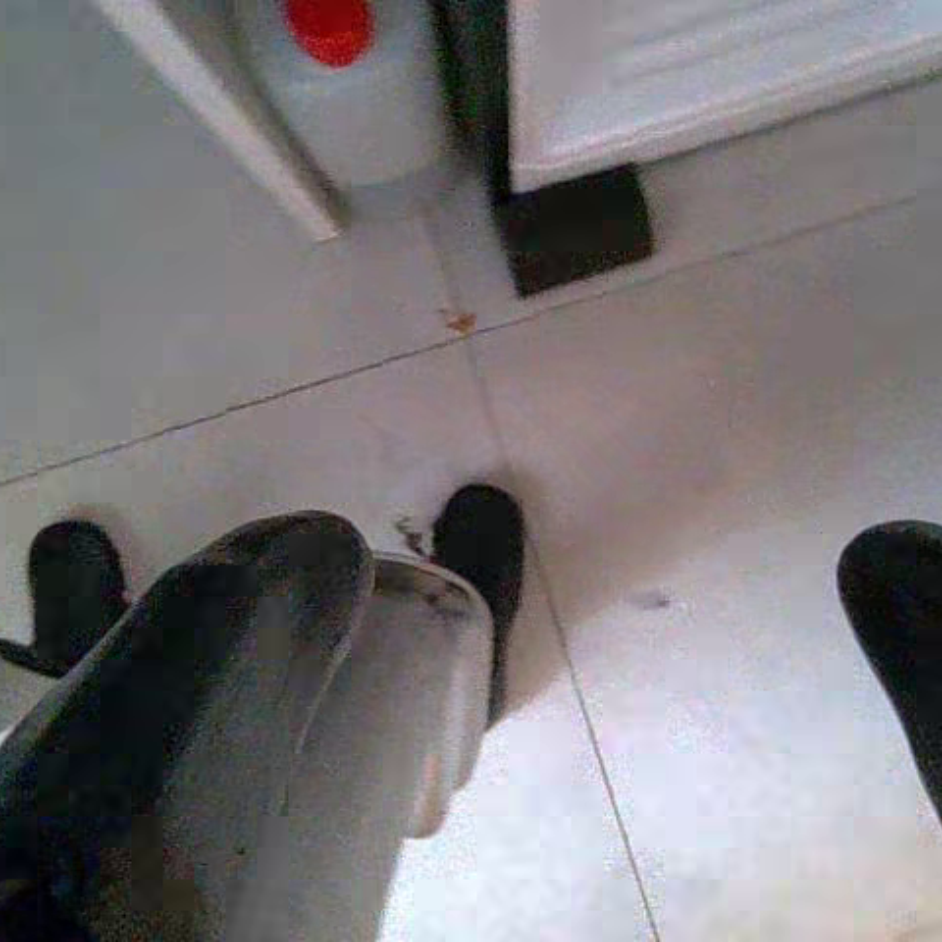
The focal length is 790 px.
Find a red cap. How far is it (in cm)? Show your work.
Location: (332, 30)
Opposite edges: (293, 33), (371, 33)
Apparent span = 371 - 293 = 78 px
Physical span ≈ 3.8 cm
Depth = focal length · physical span / apparent span = 790 · 3.8 / 78 = 38.5 cm
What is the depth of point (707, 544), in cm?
62.3
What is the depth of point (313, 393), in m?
0.609
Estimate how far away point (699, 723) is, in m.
0.630
